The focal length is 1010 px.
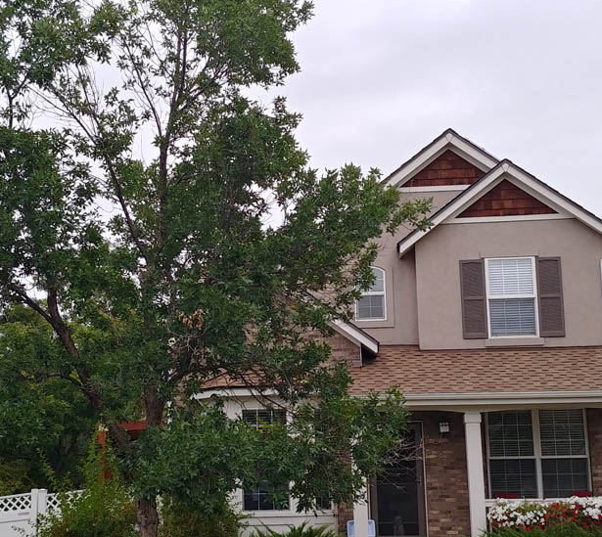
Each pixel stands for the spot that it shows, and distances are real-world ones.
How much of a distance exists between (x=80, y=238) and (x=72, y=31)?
239 cm

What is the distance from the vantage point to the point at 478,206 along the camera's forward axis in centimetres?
1955

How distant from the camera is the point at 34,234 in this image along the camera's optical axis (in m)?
11.0

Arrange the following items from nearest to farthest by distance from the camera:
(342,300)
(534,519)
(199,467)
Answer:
(199,467), (342,300), (534,519)

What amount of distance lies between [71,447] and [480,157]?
421 inches

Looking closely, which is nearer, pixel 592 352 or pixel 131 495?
pixel 131 495

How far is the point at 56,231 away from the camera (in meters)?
11.3

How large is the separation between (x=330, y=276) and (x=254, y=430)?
223cm

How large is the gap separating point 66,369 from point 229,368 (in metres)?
1.95

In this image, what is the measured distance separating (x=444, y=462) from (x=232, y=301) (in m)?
9.27

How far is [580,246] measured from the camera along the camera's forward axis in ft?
63.3

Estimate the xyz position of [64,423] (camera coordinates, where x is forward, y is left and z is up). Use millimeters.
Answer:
(20911, 4949, -3234)

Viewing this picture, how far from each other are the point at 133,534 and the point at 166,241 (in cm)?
624

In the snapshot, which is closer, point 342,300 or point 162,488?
point 162,488

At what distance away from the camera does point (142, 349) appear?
1086cm

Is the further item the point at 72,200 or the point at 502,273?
the point at 502,273

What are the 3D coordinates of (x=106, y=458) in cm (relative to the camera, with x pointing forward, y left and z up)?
(1345, 261, -255)

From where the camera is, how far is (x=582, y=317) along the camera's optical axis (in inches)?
755

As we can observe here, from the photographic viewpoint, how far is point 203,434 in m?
10.1

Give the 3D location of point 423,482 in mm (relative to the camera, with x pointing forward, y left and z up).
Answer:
(18596, -2224, -3909)

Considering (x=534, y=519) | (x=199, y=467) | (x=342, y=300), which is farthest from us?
(x=534, y=519)

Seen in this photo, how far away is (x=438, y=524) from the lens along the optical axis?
59.7 ft

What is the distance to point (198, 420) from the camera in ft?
34.8
